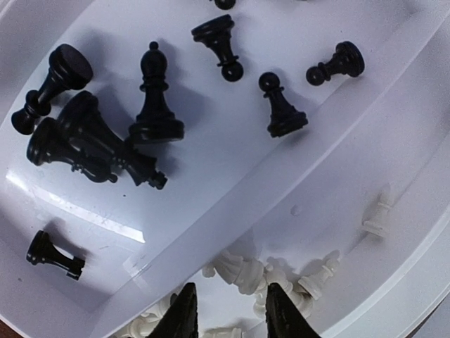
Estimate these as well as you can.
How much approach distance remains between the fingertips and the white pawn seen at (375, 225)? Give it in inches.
roughly 1 inch
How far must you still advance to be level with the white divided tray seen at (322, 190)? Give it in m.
roughly 0.03 metres
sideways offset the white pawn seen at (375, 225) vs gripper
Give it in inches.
right by 3 inches
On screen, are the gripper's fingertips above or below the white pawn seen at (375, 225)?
below
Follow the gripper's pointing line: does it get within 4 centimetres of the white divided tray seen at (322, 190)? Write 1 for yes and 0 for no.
0
